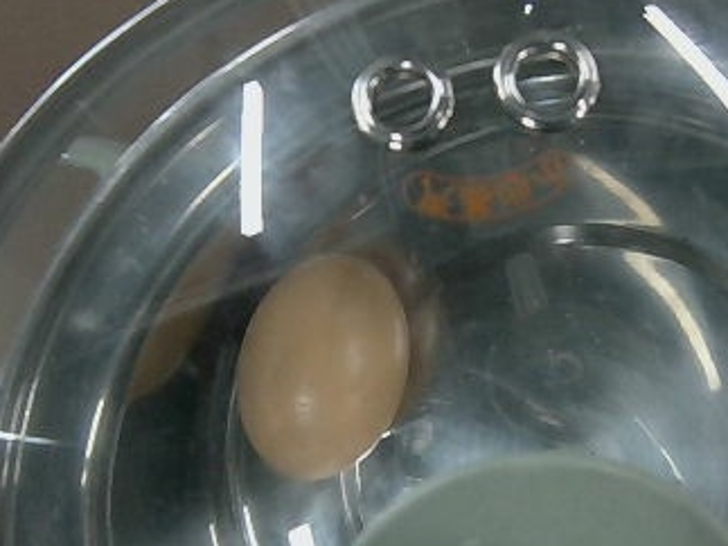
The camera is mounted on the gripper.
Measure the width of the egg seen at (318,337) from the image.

3.7 cm.

